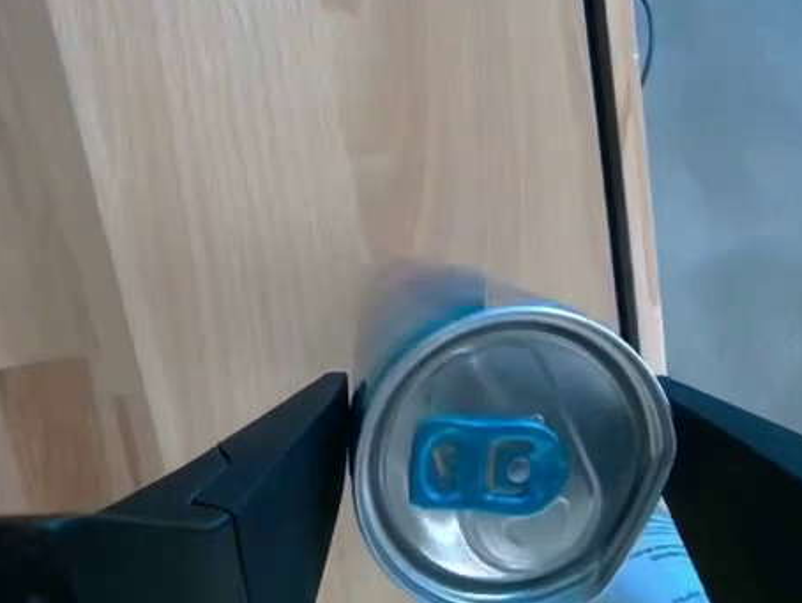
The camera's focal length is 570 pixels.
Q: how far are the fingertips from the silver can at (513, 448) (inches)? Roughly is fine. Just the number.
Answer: 1
